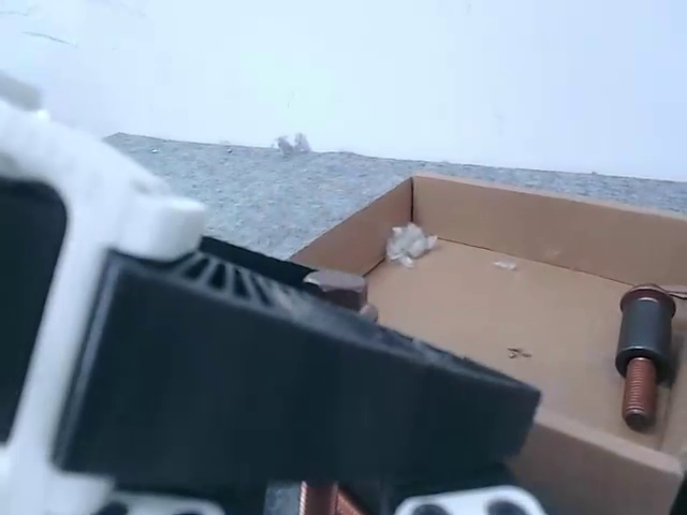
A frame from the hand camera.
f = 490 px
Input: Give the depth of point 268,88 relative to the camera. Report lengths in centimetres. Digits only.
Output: 47.9
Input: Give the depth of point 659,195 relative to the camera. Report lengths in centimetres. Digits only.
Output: 33.9
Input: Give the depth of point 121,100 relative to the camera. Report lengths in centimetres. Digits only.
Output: 58.5
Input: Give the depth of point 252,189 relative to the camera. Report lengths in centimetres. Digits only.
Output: 43.0
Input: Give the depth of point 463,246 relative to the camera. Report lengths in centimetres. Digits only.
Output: 29.5
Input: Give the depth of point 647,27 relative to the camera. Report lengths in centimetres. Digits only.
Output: 31.2
